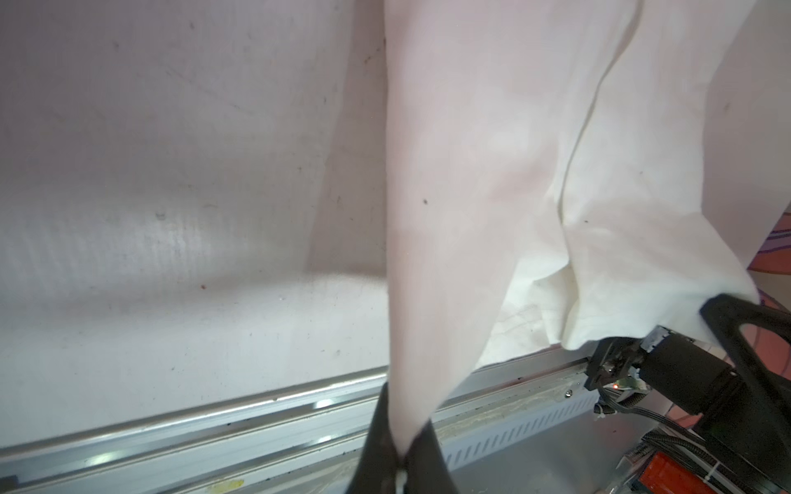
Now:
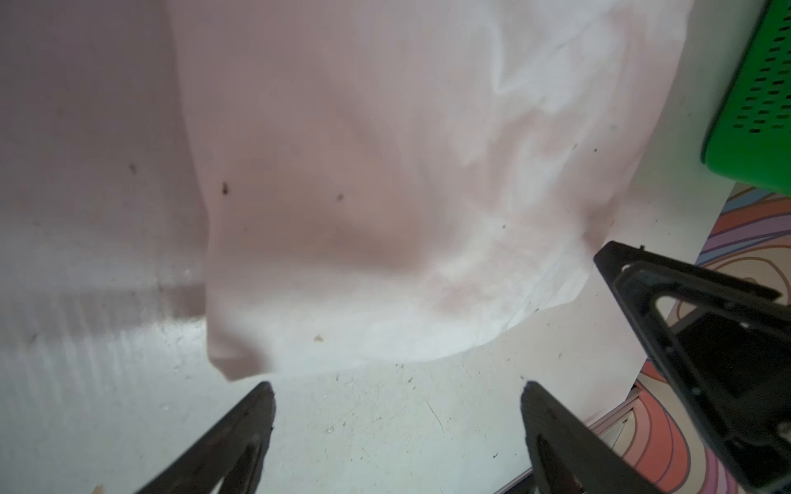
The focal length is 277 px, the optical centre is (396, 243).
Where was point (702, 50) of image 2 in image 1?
out of view
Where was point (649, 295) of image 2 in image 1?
moved
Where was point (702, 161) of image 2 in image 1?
out of view
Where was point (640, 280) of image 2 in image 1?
moved
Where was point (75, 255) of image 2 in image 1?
out of view
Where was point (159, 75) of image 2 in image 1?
out of view
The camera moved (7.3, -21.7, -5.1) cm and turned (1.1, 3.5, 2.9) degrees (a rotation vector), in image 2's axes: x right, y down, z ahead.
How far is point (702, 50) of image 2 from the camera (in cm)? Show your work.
In image 1: out of view, so can't triangulate
Estimated depth ≈ 21.8 cm
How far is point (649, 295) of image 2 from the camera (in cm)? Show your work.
In image 1: it moved, so can't triangulate
Estimated depth ≈ 13.1 cm
